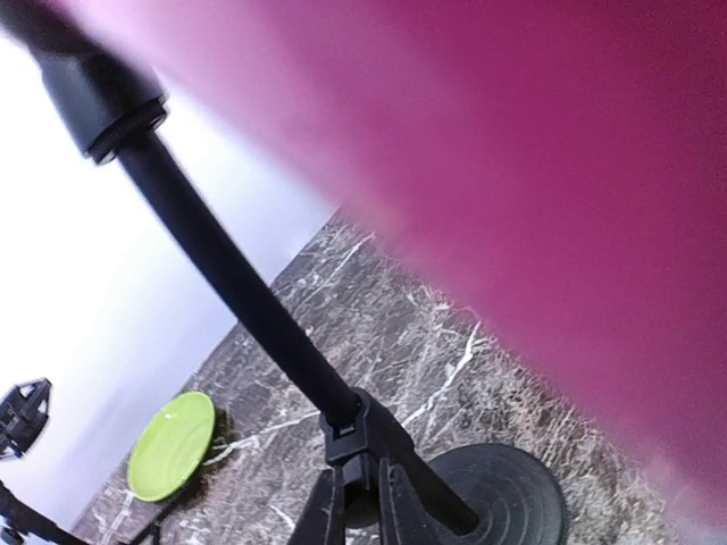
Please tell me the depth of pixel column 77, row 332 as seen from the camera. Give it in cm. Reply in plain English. In camera coordinates, pixel column 77, row 332 has a depth of 43 centimetres.
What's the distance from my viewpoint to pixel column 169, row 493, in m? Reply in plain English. In camera coordinates, pixel column 169, row 493 has a depth of 0.32 metres.
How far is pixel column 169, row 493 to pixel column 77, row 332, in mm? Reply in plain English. The Euclidean distance from pixel column 169, row 493 to pixel column 77, row 332 measures 262 millimetres.
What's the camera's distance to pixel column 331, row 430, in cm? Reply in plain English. Seen from the camera, pixel column 331, row 430 lies at a depth of 11 centimetres.
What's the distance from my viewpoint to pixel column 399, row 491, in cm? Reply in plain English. Relative to the camera, pixel column 399, row 491 sits at a depth of 7 centimetres.
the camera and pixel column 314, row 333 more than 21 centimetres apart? yes
